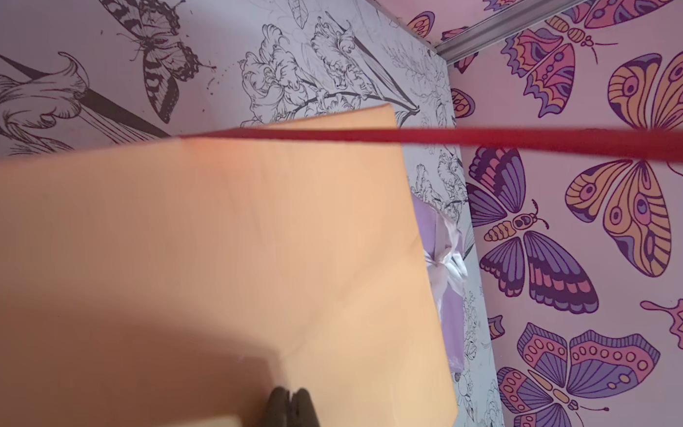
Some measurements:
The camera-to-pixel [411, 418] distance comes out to 6 inches.
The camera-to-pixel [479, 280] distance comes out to 25 inches.
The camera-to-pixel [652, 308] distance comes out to 22 inches.
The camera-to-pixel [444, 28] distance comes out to 25 inches.
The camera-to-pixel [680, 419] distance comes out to 21 inches.
